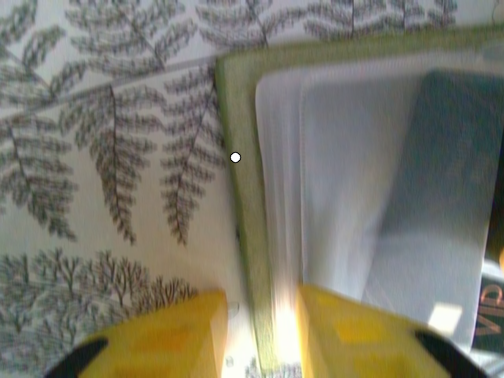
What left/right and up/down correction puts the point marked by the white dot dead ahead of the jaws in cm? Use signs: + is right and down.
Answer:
[-0.7, -4.5]
